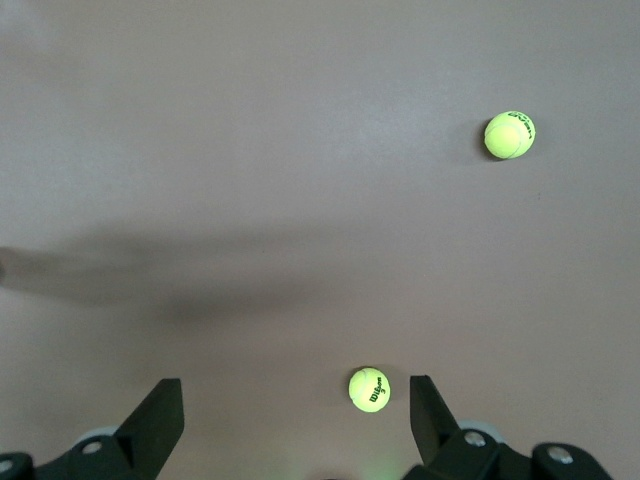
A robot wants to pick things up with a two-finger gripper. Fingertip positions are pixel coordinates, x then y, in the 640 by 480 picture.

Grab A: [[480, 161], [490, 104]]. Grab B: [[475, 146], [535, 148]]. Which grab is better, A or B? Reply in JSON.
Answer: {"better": "B", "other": "slips"}

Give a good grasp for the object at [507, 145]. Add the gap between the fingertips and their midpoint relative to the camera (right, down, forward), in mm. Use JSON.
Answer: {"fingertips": [[503, 105], [509, 165]], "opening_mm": 86, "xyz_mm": [270, -155, 563]}

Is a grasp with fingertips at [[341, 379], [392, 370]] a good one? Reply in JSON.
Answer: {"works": false, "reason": "slips"}

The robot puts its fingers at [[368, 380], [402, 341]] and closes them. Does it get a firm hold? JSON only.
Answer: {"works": false, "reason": "finger_hits_object"}

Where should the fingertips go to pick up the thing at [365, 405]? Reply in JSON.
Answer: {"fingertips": [[343, 390], [394, 384]]}

